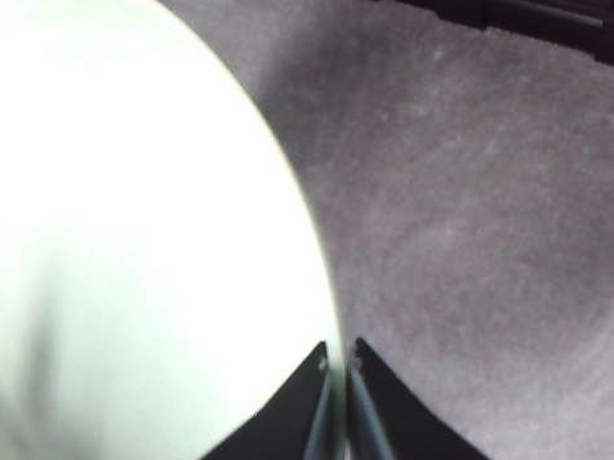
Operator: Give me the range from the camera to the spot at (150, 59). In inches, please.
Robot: The z-distance from the camera to the spot at (150, 59) is 6.1 inches.
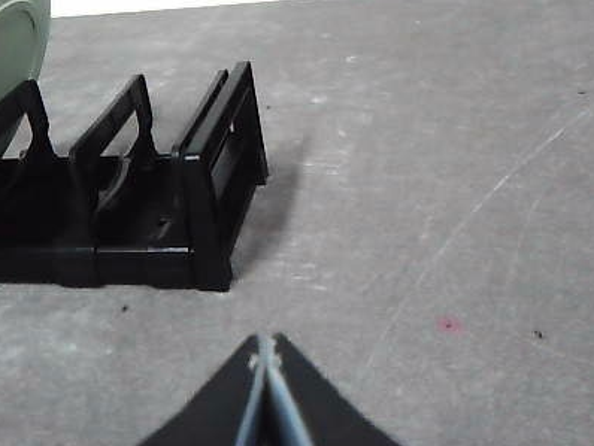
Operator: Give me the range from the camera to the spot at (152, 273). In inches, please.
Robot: The z-distance from the camera to the spot at (152, 273) is 13.7 inches.
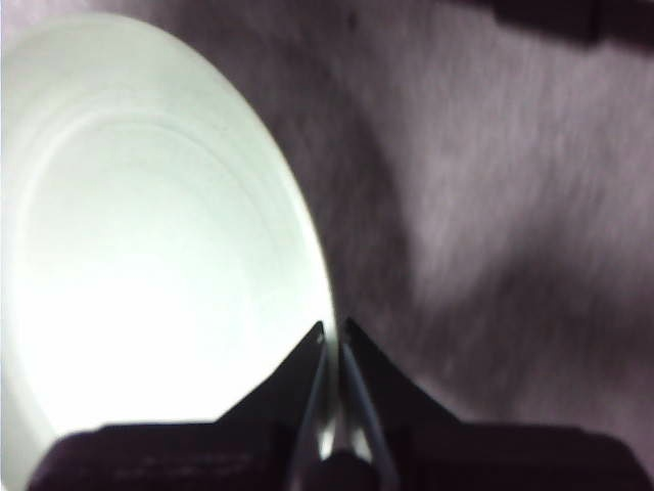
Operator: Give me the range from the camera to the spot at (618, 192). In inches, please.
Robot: The z-distance from the camera to the spot at (618, 192) is 4.1 inches.
